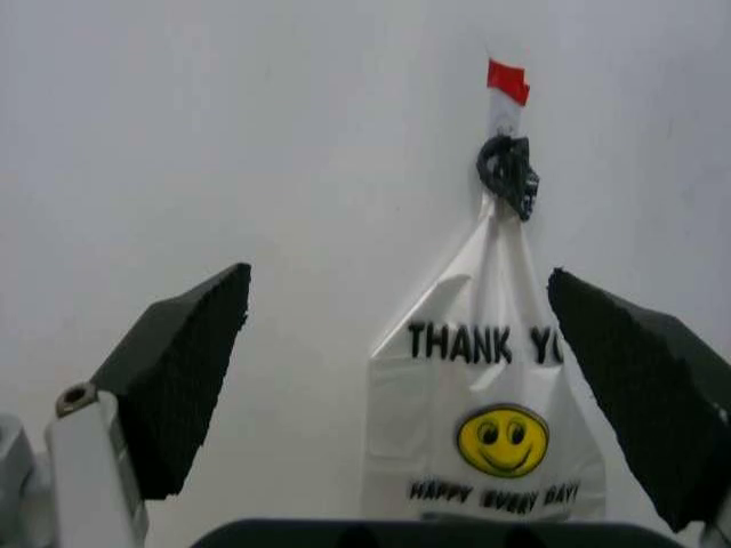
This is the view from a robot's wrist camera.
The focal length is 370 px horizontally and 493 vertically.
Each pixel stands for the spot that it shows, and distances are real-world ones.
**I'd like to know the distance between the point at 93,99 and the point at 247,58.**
152 millimetres

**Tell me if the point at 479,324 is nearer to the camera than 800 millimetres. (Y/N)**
Y

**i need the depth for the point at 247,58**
390 millimetres

